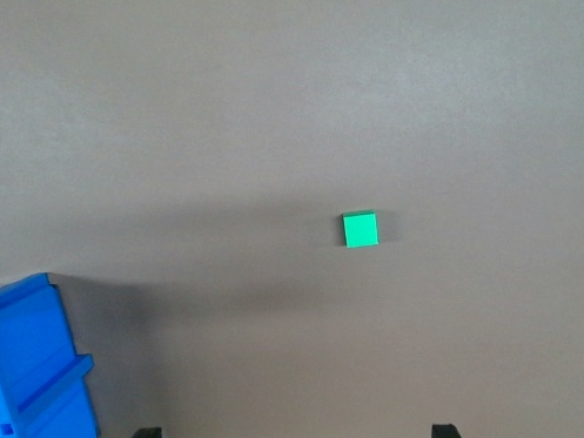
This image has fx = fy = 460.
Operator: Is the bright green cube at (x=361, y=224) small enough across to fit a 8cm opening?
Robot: Yes.
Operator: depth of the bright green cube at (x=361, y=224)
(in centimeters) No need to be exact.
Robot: 51cm.
